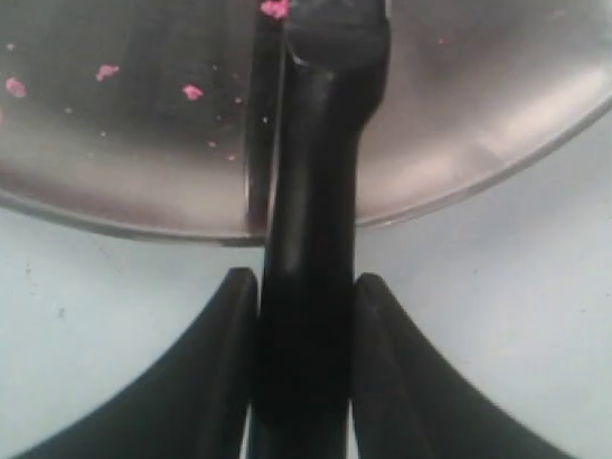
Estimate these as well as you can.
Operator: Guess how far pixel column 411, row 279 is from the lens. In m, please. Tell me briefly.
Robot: I'd say 0.165 meters.
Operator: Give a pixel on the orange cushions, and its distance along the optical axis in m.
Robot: I don't see the orange cushions anywhere in the frame.
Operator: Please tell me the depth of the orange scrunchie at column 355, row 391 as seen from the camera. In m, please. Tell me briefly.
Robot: I don't see the orange scrunchie anywhere in the frame.
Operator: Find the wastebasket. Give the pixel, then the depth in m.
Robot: I can't see the wastebasket here.
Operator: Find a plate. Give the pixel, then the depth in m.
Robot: column 489, row 89, 0.142 meters
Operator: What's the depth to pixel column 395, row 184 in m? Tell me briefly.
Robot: About 0.140 meters from the camera.
